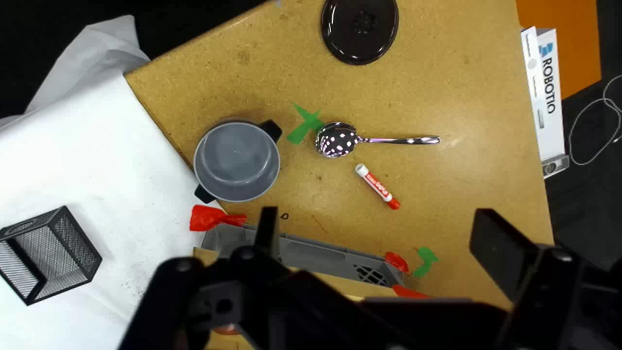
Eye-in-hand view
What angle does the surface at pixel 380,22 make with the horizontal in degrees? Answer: 7°
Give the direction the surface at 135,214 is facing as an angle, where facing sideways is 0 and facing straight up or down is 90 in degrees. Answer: 88°
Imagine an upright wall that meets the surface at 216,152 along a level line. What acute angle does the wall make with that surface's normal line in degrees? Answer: 6°
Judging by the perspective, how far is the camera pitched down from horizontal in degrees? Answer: 65°
